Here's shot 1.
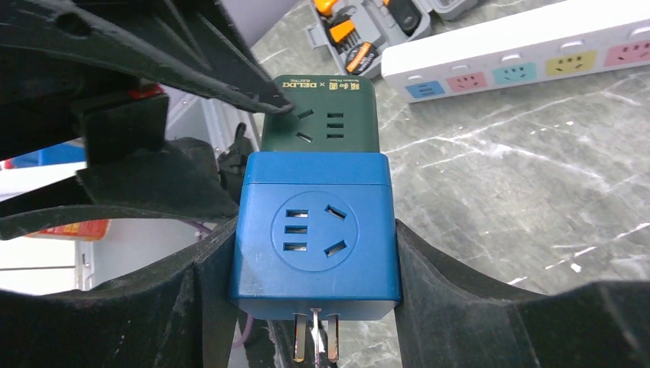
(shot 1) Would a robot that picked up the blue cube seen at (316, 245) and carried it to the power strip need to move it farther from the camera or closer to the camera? farther
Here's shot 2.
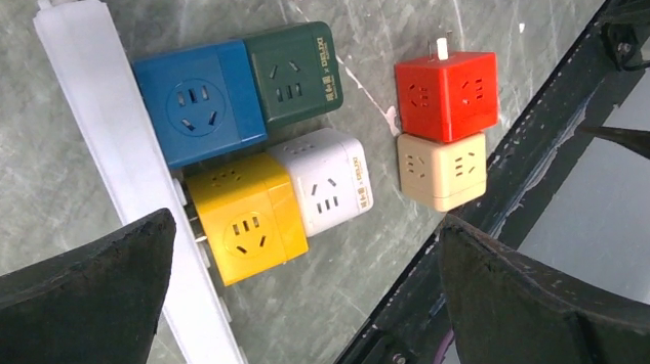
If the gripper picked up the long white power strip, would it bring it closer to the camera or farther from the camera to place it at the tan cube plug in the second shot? farther
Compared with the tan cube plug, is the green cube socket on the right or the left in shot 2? left
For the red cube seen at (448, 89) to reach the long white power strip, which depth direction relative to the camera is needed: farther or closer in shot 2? closer
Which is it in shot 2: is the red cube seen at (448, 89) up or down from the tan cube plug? up
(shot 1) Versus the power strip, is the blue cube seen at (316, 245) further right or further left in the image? left
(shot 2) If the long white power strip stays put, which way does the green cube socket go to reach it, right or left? left
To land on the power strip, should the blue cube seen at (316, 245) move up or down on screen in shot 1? up
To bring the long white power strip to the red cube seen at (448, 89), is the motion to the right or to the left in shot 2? right
